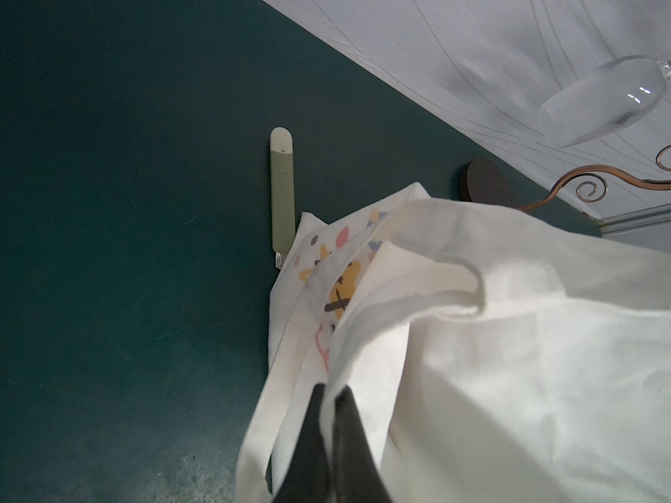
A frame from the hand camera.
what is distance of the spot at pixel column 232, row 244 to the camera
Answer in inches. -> 12.1 inches
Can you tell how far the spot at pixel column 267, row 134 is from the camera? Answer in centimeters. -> 34.7 centimeters
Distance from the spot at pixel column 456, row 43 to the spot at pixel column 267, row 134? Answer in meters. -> 0.301 meters
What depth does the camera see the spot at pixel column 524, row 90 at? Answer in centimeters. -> 44.7 centimeters
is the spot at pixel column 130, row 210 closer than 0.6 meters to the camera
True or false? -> True
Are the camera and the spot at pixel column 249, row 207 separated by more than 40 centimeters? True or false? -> False
